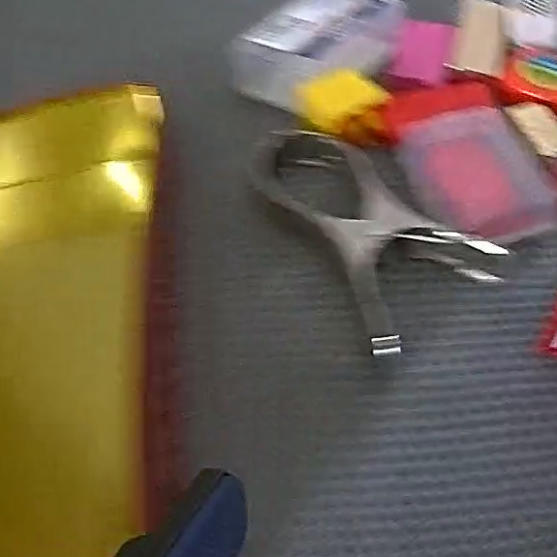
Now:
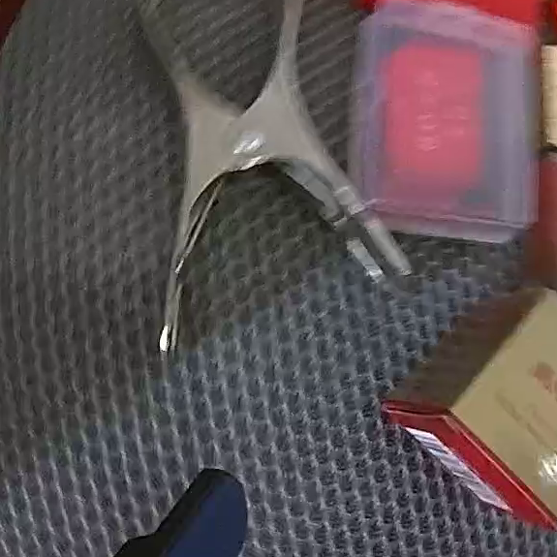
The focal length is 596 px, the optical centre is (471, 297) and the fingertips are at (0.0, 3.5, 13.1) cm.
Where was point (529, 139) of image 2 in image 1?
[531, 161]
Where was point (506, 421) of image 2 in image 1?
out of view
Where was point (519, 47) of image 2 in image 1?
[495, 119]
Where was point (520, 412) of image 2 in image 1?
out of view
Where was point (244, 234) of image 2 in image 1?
[402, 296]
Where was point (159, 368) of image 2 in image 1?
[395, 389]
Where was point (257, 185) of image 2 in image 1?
[393, 262]
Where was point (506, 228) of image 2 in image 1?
[549, 216]
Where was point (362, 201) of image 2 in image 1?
[460, 240]
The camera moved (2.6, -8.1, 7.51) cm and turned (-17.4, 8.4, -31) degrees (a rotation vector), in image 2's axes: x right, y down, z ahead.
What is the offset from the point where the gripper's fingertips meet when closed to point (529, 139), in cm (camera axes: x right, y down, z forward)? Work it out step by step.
Match in image 1: (531, 161)
Lens distortion: small
Corrected for the turn = (531, 161) rotated by (17.4, -8.4, 31) degrees = (568, -3)
Parallax in y = -3 − 139 = -142 px
Pixels from centre = -3 − 297 = -300 px
Depth = (focal length × move down − pixels from centre × move ahead) ÷ parallax = (596 × (-8.1) − (-300) × 7.51) ÷ (-142) = (-4827.6 − (-2253)) ÷ (-142) = -2574.6 ÷ (-142) = 18.1 cm
Right of the camera ≈ 1.8 cm
Down from the camera ≈ -5.0 cm
From the fingertips = (right, down, depth) − fingertips = (1.8, -5.0, 18.1) − (0.0, 3.5, 13.1) = (1.8, -8.5, 5.0) cm
Between the fingers? no
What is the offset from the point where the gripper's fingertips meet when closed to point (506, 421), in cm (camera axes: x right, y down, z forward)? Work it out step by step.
Match in image 1: out of view, so can't triangulate
Estimated depth ≈ 14.2 cm
Right of the camera = (x − centre x) × depth ÷ focal length = (506 − 471) × 14.2 ÷ 596 = 0.8 cm
Down from the camera = (y − centre y) × depth ÷ focal length = (421 − 297) × 14.2 ÷ 596 = 3.0 cm
From the fingertips = (right, down, depth) − fingertips = (0.8, 3.0, 14.2) − (0.0, 3.5, 13.1) = (0.8, -0.5, 1.1) cm
Between the fingers? maybe
